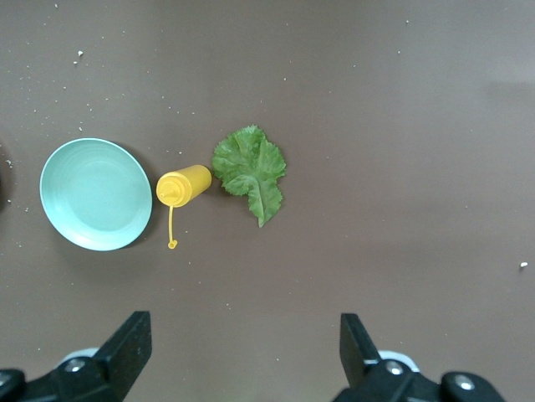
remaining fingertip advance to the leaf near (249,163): 16 in
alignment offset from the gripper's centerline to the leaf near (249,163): left: 1 in; up: 3 in
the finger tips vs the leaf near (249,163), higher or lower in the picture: lower
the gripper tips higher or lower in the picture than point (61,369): higher
